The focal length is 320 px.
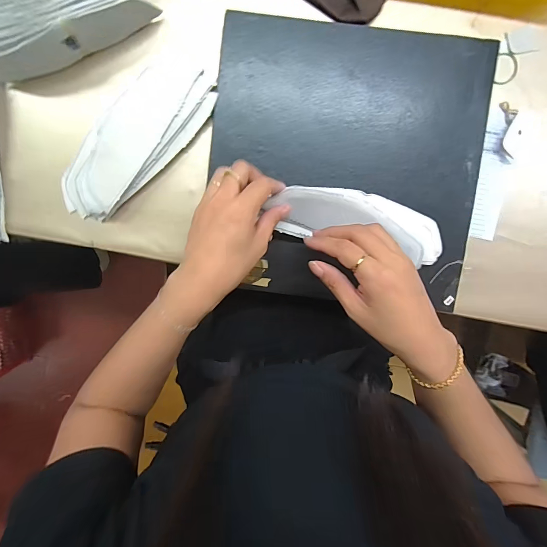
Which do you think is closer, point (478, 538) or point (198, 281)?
point (478, 538)

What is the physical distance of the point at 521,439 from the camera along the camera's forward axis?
0.750 meters

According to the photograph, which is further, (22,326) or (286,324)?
(22,326)

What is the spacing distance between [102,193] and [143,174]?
51 millimetres

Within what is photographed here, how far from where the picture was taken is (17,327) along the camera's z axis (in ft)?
3.381

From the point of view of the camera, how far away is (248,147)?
13.76 inches

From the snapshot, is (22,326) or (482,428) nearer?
(482,428)

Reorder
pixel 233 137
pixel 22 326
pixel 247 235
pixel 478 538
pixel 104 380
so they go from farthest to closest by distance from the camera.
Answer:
pixel 22 326 → pixel 233 137 → pixel 104 380 → pixel 247 235 → pixel 478 538

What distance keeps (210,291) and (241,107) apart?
214mm

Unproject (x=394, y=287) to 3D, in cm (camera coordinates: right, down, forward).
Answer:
(9.7, 1.0, 27.0)

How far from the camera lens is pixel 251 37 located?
32.5 centimetres

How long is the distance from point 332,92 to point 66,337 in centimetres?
131.8

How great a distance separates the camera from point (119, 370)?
309 millimetres

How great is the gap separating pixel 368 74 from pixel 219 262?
272mm

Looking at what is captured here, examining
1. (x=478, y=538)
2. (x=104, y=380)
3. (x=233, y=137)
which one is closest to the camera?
(x=478, y=538)

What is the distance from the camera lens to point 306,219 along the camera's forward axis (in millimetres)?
338

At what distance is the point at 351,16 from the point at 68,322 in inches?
52.09

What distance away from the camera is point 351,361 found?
1.366ft

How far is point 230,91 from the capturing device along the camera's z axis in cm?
33.5

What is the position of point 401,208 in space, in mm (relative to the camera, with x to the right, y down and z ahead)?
(139, -74, 360)

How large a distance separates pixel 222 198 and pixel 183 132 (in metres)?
0.143

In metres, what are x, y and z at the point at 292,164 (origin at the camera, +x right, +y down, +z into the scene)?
(0.020, -0.126, 0.353)

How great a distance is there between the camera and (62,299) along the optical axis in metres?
1.131
